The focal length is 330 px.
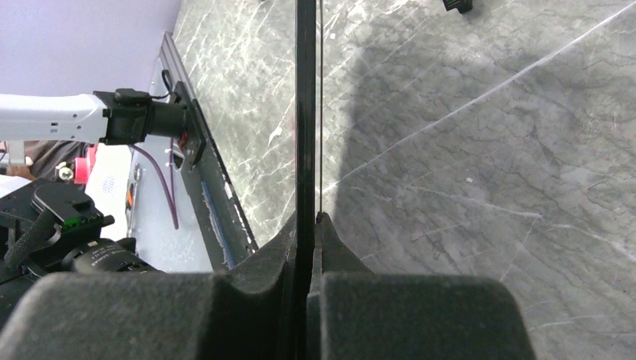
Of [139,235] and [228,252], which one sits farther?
[139,235]

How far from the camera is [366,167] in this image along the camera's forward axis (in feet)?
0.943

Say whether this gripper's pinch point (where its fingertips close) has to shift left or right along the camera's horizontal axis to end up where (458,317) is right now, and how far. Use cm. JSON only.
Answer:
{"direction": "right", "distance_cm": 1.8}

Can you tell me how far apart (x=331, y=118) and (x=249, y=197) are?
179 millimetres

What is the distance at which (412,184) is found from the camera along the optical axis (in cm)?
25.2

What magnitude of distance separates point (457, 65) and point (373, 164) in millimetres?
100

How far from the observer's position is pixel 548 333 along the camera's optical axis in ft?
0.598

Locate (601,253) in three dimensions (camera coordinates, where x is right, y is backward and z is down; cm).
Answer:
(14.4, -16.7, 3.9)

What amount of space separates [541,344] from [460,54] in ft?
0.622

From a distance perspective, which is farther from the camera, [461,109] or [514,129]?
[461,109]

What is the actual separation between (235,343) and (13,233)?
0.335 m

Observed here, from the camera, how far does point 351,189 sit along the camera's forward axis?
300mm

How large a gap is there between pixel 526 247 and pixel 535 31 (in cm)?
13.0

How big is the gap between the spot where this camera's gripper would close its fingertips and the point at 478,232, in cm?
12.6

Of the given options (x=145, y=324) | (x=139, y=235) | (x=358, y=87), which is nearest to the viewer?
(x=145, y=324)

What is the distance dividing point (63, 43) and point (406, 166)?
80.4cm

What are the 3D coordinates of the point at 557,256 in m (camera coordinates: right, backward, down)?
(0.131, -0.181, 0.044)

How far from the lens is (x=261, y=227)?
413 millimetres

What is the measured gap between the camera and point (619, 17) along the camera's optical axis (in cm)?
16.6

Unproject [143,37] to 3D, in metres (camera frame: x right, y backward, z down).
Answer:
(-0.419, -0.748, -0.328)

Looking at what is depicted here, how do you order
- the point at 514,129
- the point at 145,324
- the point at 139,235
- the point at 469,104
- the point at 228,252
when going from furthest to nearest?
the point at 139,235 → the point at 228,252 → the point at 469,104 → the point at 514,129 → the point at 145,324

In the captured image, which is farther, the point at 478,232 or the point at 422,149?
the point at 422,149

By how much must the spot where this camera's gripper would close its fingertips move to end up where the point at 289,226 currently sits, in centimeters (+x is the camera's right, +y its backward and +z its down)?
(-0.7, 2.9, -0.1)

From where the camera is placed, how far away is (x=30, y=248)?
0.256 meters

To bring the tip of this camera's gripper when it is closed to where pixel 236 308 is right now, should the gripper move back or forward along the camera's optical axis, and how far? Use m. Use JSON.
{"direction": "back", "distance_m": 0.109}

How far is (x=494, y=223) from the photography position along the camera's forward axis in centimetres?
20.6

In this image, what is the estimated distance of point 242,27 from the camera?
47.8 cm
